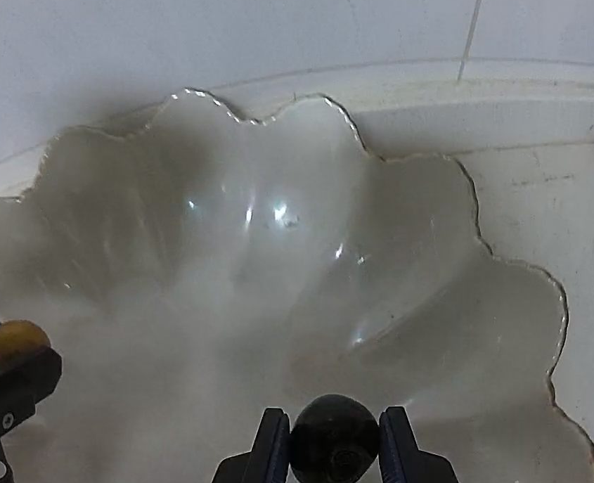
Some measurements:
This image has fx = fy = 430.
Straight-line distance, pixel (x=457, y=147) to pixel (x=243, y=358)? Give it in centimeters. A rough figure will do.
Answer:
18 cm
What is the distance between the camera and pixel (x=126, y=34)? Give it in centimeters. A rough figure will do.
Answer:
17 cm
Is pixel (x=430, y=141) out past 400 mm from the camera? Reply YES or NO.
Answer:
NO
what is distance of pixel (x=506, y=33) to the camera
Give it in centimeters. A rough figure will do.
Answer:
20 cm
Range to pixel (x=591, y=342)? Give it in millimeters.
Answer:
186 mm
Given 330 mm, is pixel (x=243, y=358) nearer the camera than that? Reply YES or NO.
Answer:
YES
